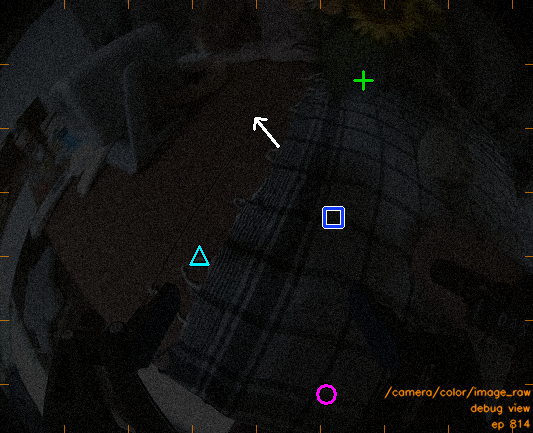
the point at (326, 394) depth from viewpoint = 127 millimeters.
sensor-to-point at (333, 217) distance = 195 millimeters.
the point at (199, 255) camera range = 193 millimeters.
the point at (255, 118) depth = 276 millimeters.
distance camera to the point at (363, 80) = 241 millimeters.
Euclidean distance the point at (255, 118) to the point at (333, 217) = 190 millimeters.
